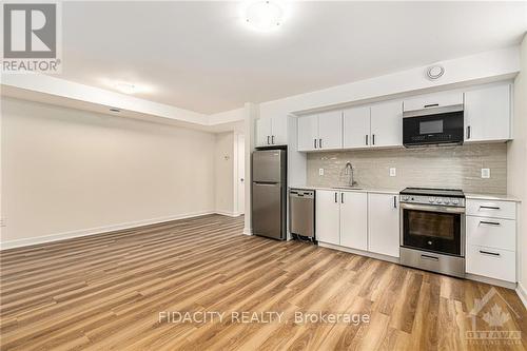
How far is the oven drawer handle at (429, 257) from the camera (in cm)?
293.0
